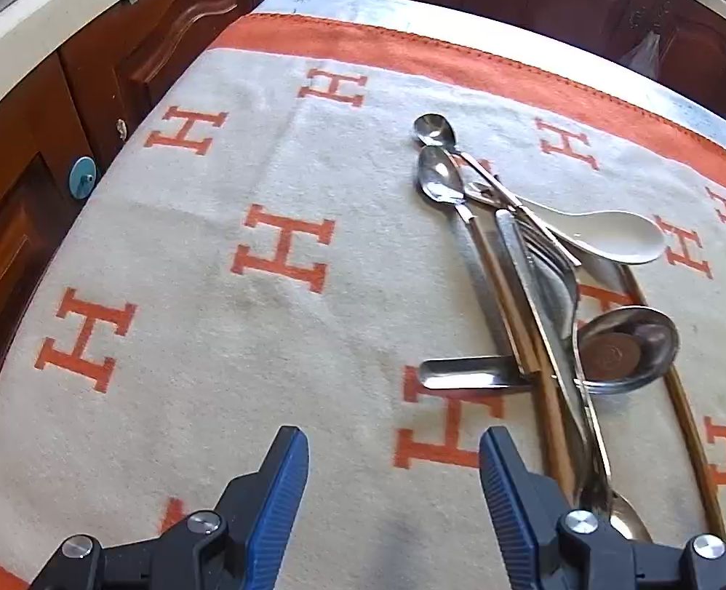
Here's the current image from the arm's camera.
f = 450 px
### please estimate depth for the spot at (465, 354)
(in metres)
About 0.20m from the camera.

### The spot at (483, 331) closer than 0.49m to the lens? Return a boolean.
True

